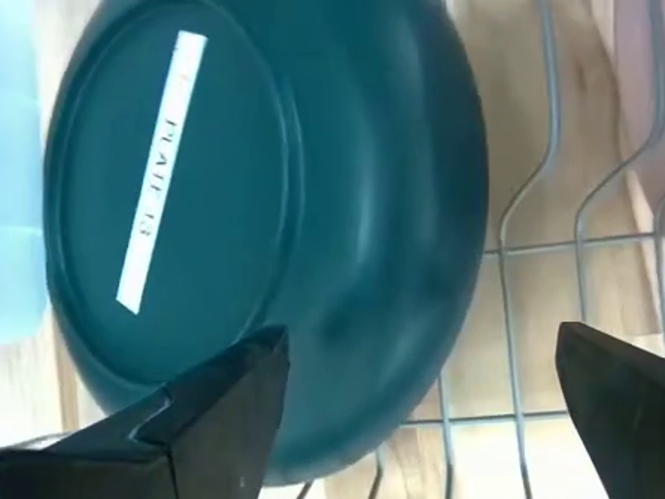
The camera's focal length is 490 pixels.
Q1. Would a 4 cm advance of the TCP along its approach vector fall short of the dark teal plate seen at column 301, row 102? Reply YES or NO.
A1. NO

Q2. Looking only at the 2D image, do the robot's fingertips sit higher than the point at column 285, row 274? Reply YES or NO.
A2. NO.

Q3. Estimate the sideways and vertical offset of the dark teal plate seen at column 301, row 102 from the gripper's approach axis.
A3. You'd move 1.3 in to the left and 2.0 in up.

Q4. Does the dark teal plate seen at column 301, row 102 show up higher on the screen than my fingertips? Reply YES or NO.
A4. YES.

